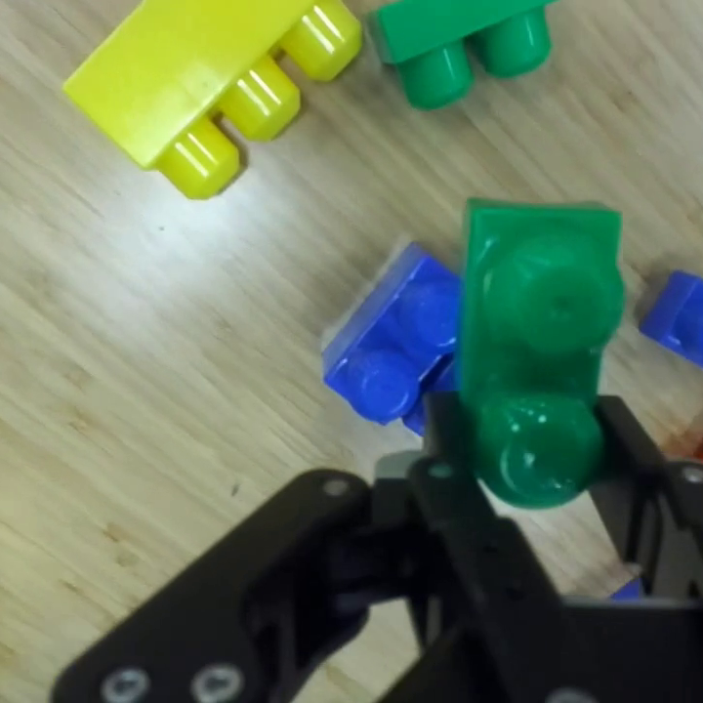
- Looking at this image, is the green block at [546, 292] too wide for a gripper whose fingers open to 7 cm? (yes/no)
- No.
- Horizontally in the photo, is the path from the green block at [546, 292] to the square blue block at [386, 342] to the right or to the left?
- Left.
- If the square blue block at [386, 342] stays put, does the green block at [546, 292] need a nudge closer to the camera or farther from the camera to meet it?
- Farther.
